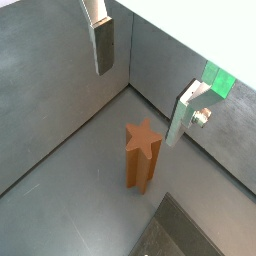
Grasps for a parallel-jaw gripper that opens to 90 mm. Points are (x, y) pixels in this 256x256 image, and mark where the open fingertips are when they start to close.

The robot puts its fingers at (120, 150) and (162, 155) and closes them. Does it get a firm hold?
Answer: Yes

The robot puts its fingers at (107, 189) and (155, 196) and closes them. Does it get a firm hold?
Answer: No

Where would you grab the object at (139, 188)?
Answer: [[117, 146], [165, 157]]

